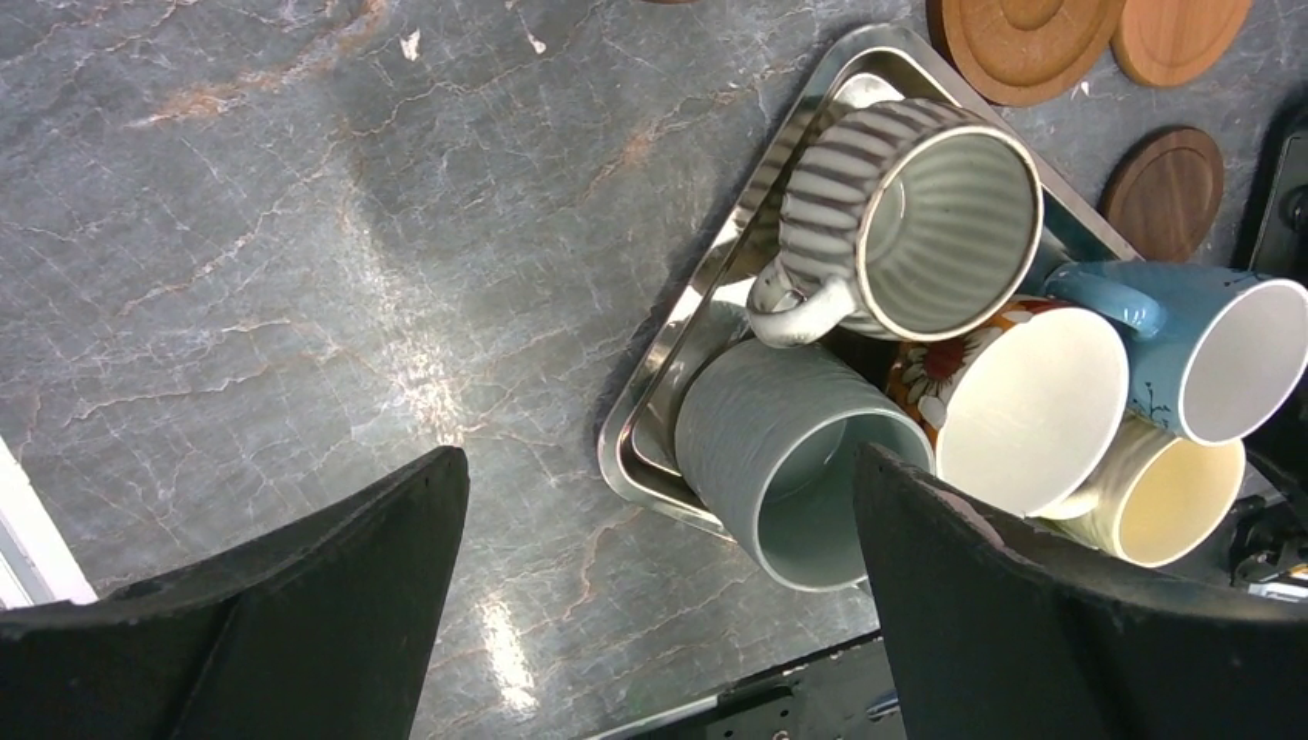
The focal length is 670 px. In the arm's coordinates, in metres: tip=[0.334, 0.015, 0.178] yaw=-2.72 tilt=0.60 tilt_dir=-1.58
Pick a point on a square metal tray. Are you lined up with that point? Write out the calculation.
Square metal tray: pixel (883, 65)
Going straight down, the gripper lands at: (554, 293)
Gap right in the picture ~ 0.156 m
Gap up in the picture ~ 0.099 m
Picture right, in the arm's axes = (cos(yaw), sin(yaw)) = (cos(-2.72), sin(-2.72)) = (-0.912, -0.409)
Picture up, in the arm's axes = (-sin(yaw), cos(yaw)) = (0.409, -0.912)
Move = gap right * picture right + gap up * picture up = 0.156 * (-0.912, -0.409) + 0.099 * (0.409, -0.912) = (-0.102, -0.154) m
Goal = tip + move = (0.334, 0.015) + (-0.102, -0.154) = (0.232, -0.139) m
Length of the move = sqrt((-0.102)**2 + (-0.154)**2) = 0.185 m
Lined up (within 0.02 m)? 0.185 >= 0.02, so no
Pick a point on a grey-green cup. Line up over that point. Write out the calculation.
Grey-green cup: pixel (782, 412)
Going straight down, the gripper lands at: (554, 293)
Gap right in the picture ~ 0.085 m
Gap up in the picture ~ -0.043 m
Picture right, in the arm's axes = (cos(yaw), sin(yaw)) = (cos(-2.72), sin(-2.72)) = (-0.912, -0.409)
Picture up, in the arm's axes = (-sin(yaw), cos(yaw)) = (0.409, -0.912)
Move = gap right * picture right + gap up * picture up = 0.085 * (-0.912, -0.409) + (-0.043) * (0.409, -0.912) = (-0.095, 0.004) m
Goal = tip + move = (0.334, 0.015) + (-0.095, 0.004) = (0.239, 0.019) m
Length of the move = sqrt((-0.095)**2 + 0.004**2) = 0.095 m
Lined up already (within 0.02 m)? 0.095 >= 0.02, so no
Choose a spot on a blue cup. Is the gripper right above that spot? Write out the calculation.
Blue cup: pixel (1210, 322)
Going straight down, the gripper lands at: (554, 293)
Gap right in the picture ~ 0.270 m
Gap up in the picture ~ -0.009 m
Picture right, in the arm's axes = (cos(yaw), sin(yaw)) = (cos(-2.72), sin(-2.72)) = (-0.912, -0.409)
Picture up, in the arm's axes = (-sin(yaw), cos(yaw)) = (0.409, -0.912)
Move = gap right * picture right + gap up * picture up = 0.270 * (-0.912, -0.409) + (-0.009) * (0.409, -0.912) = (-0.250, -0.102) m
Goal = tip + move = (0.334, 0.015) + (-0.250, -0.102) = (0.084, -0.087) m
Length of the move = sqrt((-0.250)**2 + (-0.102)**2) = 0.270 m
Lined up (within 0.02 m)? 0.270 >= 0.02, so no
